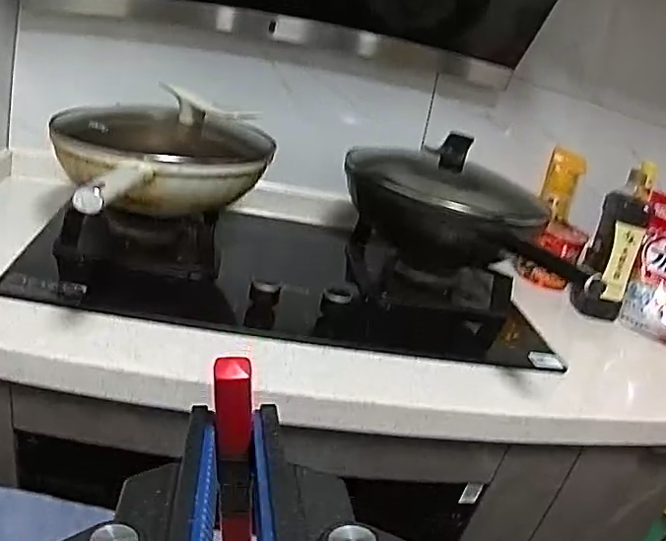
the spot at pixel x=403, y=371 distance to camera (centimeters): 70.9
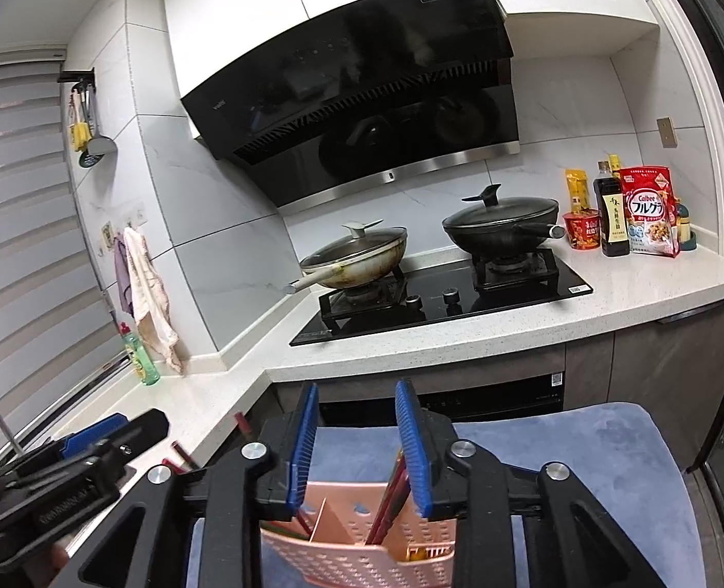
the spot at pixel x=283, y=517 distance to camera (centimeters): 6.2
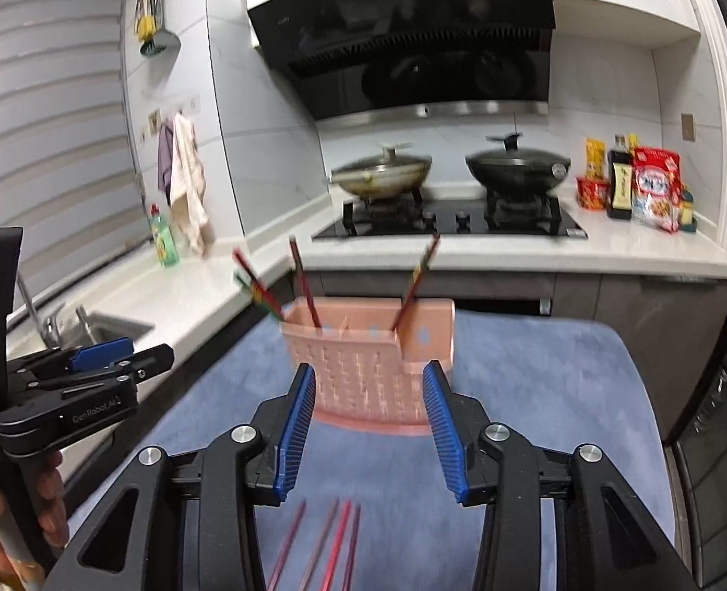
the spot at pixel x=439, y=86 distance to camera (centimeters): 91.1
